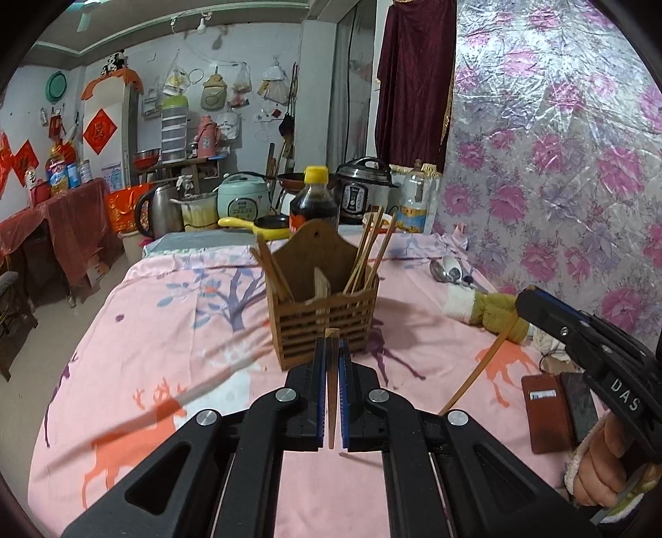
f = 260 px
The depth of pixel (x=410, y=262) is 68.1 cm.
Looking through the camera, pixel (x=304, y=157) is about 215.7 cm away.
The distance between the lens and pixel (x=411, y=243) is 78.3 cm.
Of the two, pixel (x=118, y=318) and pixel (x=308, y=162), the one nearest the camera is pixel (x=118, y=318).
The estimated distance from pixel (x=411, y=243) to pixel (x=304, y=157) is 179.3 cm.
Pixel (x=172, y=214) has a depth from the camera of 84.5 cm.
